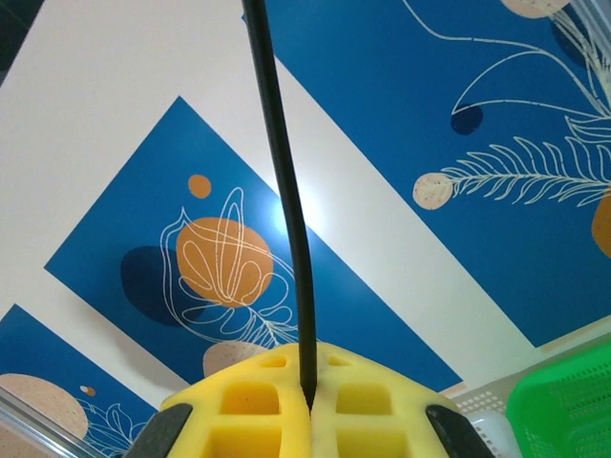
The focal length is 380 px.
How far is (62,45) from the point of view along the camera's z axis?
1.550 feet

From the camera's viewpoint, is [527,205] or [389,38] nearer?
[389,38]

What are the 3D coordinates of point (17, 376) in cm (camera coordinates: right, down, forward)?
(-61.2, 31.6, 79.5)

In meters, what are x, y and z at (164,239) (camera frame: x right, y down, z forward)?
(-0.215, 0.017, 0.580)

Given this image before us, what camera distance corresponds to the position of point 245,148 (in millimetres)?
495

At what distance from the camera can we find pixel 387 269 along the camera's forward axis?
0.542m

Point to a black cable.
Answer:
(282, 143)

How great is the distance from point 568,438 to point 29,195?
901 millimetres

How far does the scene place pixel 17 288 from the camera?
0.679m

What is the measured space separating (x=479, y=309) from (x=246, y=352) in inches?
15.32

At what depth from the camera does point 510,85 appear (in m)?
0.412

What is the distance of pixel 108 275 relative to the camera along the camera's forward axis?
24.87 inches

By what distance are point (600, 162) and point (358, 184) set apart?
28.1 cm

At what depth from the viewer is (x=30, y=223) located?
609 mm

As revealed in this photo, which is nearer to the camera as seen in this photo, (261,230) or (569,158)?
(569,158)

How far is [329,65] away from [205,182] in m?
0.229

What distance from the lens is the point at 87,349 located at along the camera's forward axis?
0.725m

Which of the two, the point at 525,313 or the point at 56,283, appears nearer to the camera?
the point at 525,313
